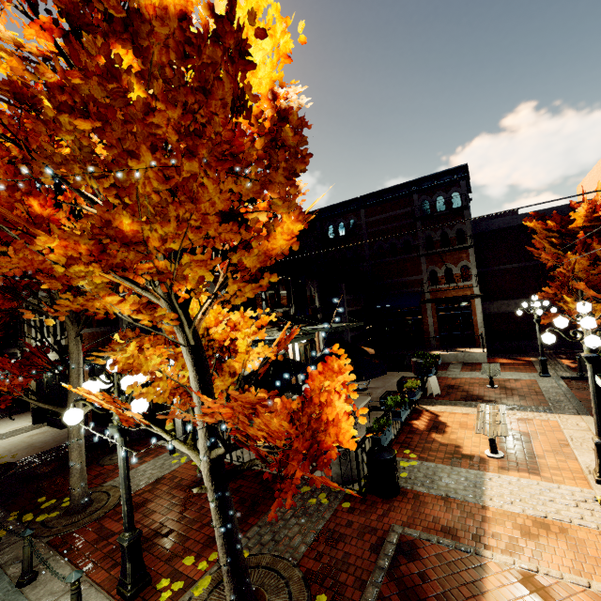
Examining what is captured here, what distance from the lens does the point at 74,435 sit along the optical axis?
23.7 feet

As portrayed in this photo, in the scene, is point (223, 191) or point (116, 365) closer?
point (223, 191)

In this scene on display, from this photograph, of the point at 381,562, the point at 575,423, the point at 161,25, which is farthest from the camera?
the point at 575,423

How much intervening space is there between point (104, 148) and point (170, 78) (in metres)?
0.83

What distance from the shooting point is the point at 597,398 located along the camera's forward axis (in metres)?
6.14

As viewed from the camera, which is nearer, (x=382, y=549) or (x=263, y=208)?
(x=263, y=208)

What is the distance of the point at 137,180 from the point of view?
7.64 feet

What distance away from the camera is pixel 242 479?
7770 millimetres

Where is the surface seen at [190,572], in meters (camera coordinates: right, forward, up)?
(-1.86, 5.06, -4.58)

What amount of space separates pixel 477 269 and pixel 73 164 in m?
24.0

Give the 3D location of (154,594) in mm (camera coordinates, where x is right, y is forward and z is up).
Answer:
(-2287, 4707, -4611)

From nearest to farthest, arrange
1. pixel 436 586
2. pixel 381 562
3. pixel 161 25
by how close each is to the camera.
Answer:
1. pixel 161 25
2. pixel 436 586
3. pixel 381 562

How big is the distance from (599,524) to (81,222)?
8.95 metres

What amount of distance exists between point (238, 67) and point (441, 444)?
31.4 ft

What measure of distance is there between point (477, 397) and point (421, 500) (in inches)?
285

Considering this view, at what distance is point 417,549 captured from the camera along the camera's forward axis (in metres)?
5.01

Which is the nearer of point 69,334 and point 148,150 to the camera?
point 148,150

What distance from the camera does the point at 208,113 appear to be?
8.57ft

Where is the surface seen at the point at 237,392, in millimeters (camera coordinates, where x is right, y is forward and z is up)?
(-470, 2229, -686)

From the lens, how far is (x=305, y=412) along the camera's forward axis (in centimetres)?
301

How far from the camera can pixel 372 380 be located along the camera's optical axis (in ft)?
52.7

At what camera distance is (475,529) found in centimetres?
533

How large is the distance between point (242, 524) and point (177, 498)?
6.99ft
